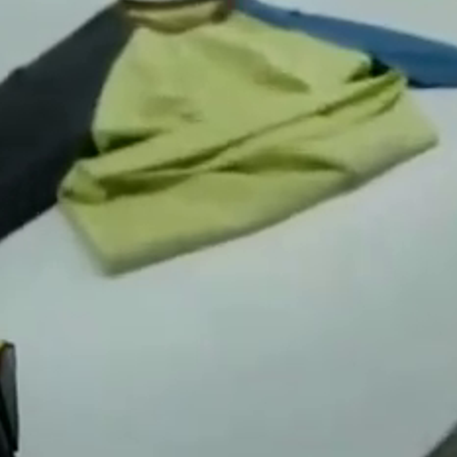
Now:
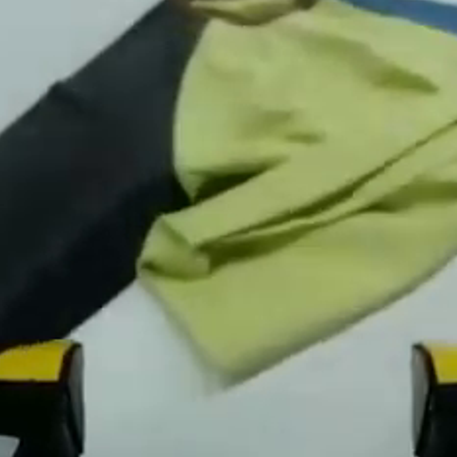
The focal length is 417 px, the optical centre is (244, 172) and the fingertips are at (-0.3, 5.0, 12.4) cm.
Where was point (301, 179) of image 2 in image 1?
[178, 143]
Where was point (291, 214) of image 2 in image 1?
[165, 166]
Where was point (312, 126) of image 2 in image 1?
[198, 109]
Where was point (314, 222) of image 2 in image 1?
[183, 173]
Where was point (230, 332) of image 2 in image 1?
[117, 241]
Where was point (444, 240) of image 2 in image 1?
[286, 198]
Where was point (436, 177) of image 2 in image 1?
[285, 151]
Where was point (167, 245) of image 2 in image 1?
[79, 179]
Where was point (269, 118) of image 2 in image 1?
[167, 101]
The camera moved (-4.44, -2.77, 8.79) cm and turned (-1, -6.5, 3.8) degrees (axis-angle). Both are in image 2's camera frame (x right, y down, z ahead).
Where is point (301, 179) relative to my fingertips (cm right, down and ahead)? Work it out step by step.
In image 1: (178, 143)
Lens distortion: small
Corrected for the turn = (178, 143) rotated by (1, 6.5, -3.8) degrees = (224, 139)
Shift in x = 224 - 301 = -77 px
Pixels from centre = 224 - 244 = -20 px
Depth = (focal length * move right - pixels from centre * move ahead) / shift = (417 * (-4.44) - (-20) * 8.79) / (-77) = (-1851.48 - (-175.8)) / (-77) = -1675.68 / (-77) = 21.8 cm
Right of the camera = (x - centre x) * depth / focal length = (301 - 244) * 21.8 / 417 = 3.0 cm
Down from the camera = (y - centre y) * depth / focal length = (179 - 172) * 21.8 / 417 = 0.4 cm
From the fingertips = (right, down, depth) - fingertips = (3.0, 0.4, 21.8) - (-0.3, 5.0, 12.4) = (3.3, -4.6, 9.4) cm
Between the fingers? no
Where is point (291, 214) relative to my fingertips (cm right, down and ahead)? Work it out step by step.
In image 1: (165, 166)
Lens distortion: small
Corrected for the turn = (165, 166) rotated by (1, 6.5, -3.8) degrees = (213, 162)
Shift in x = 213 - 291 = -78 px
Pixels from centre = 213 - 244 = -31 px
Depth = (focal length * move right - pixels from centre * move ahead) / shift = (417 * (-4.44) - (-31) * 8.79) / (-78) = (-1851.48 - (-272.49)) / (-78) = -1578.99 / (-78) = 20.2 cm
Right of the camera = (x - centre x) * depth / focal length = (291 - 244) * 20.2 / 417 = 2.3 cm
Down from the camera = (y - centre y) * depth / focal length = (214 - 172) * 20.2 / 417 = 2.0 cm
From the fingertips = (right, down, depth) - fingertips = (2.3, 2.0, 20.2) - (-0.3, 5.0, 12.4) = (2.6, -3.0, 7.8) cm
Between the fingers? no
